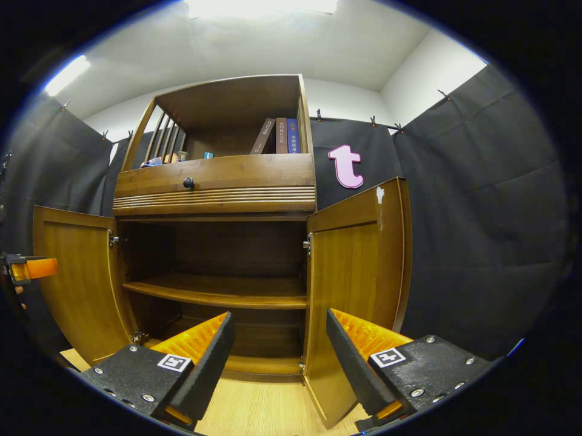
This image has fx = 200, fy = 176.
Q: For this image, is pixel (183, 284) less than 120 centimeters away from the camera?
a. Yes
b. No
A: a.
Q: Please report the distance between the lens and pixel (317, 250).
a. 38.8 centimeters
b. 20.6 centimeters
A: a.
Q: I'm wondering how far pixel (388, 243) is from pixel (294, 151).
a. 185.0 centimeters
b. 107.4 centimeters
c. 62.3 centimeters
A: c.
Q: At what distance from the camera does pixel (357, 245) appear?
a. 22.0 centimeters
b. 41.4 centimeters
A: a.
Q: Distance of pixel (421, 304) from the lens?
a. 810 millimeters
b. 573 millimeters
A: a.
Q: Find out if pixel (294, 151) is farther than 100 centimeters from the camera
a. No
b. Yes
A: a.
